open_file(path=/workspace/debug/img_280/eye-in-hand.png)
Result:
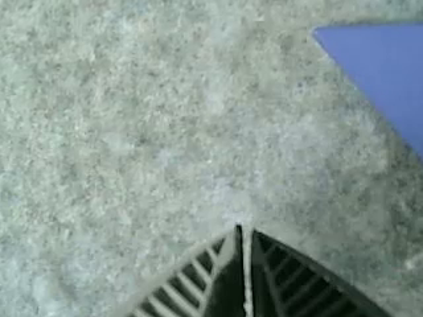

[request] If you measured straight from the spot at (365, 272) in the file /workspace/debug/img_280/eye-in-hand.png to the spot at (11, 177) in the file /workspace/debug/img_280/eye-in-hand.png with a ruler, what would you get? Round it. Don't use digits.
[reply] nine centimetres
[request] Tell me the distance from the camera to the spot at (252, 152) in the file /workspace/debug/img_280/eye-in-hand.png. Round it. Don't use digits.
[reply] fourteen centimetres
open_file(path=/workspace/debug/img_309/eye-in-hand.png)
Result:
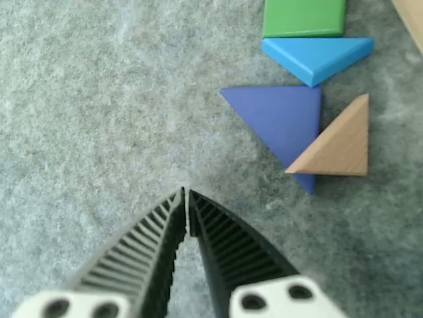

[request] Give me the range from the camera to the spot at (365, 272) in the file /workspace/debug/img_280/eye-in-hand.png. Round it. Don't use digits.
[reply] thirteen centimetres
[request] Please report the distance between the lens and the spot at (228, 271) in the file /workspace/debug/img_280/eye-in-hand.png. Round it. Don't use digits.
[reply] eleven centimetres
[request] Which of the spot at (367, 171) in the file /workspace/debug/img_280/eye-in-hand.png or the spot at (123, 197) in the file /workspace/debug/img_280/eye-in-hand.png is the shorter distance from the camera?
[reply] the spot at (367, 171) in the file /workspace/debug/img_280/eye-in-hand.png
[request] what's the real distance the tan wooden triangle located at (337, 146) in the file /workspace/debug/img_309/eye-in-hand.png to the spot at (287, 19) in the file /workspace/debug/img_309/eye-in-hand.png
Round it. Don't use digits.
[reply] six centimetres
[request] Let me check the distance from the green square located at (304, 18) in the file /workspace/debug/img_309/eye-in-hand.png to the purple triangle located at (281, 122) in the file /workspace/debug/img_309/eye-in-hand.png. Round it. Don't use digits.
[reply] four centimetres
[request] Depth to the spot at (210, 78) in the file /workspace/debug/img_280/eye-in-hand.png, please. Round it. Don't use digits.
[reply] fifteen centimetres
